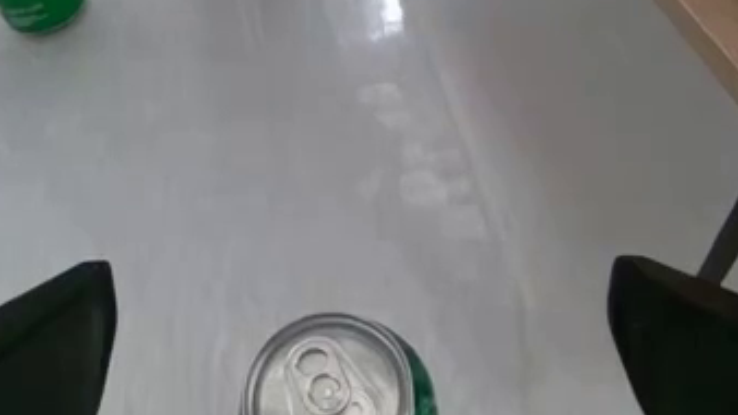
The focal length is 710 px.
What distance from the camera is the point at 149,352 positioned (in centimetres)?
37.0

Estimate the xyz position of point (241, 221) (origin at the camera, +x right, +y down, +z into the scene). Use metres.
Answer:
(-0.076, 0.008, 0.410)

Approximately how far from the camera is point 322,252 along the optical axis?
1.288 feet

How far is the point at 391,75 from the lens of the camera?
45.9 centimetres

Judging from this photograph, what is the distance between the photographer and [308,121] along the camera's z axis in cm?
44.5

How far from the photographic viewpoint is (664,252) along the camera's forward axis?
37.4 centimetres

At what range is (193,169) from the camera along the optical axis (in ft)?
1.423

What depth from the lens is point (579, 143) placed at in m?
0.415

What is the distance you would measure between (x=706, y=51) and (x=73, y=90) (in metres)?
0.401

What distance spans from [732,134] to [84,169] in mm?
386

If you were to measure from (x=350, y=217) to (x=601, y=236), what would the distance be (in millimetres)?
133

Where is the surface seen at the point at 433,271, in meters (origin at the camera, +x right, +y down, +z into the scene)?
(0.033, 0.034, 0.381)

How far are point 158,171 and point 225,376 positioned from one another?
0.479ft

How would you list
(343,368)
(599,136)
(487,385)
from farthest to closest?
(599,136), (487,385), (343,368)

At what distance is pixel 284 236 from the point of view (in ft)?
1.315

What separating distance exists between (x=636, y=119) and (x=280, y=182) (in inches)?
8.21

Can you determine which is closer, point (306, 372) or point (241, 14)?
point (306, 372)

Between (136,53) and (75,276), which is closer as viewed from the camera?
(75,276)

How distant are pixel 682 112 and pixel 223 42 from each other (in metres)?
0.298

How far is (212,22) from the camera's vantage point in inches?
19.91

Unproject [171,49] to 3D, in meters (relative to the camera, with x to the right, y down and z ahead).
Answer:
(-0.143, -0.115, 0.496)

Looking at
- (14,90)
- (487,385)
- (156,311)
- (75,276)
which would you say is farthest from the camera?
(14,90)

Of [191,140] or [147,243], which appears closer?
[147,243]
